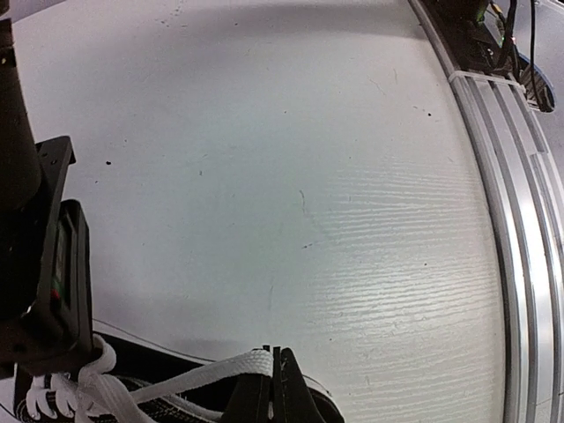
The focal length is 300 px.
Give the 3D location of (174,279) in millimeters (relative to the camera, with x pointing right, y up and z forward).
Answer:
(-64, -48, 183)

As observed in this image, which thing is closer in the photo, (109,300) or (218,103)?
(109,300)

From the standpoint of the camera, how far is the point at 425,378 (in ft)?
0.504

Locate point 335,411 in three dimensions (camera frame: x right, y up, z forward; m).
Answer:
(0.034, -0.115, 0.139)

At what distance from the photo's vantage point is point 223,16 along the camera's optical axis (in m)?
0.282

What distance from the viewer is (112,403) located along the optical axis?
97 mm

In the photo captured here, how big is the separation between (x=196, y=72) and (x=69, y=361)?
252mm

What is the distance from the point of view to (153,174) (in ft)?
0.695

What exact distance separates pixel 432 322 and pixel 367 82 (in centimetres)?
19.9

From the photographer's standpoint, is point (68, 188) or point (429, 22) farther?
point (429, 22)

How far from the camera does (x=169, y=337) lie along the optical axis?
169 mm

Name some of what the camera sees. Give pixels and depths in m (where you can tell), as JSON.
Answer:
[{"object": "white table", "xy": [265, 176], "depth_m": 0.208}, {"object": "flat white lace", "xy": [194, 376]}]

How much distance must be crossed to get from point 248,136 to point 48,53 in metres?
0.334

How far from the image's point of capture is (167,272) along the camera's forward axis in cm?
18.5

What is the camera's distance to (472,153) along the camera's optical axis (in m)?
0.211

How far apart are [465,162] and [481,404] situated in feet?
0.607

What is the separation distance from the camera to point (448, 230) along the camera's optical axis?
18.9cm

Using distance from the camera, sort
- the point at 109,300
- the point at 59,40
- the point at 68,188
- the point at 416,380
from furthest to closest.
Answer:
the point at 59,40
the point at 68,188
the point at 109,300
the point at 416,380
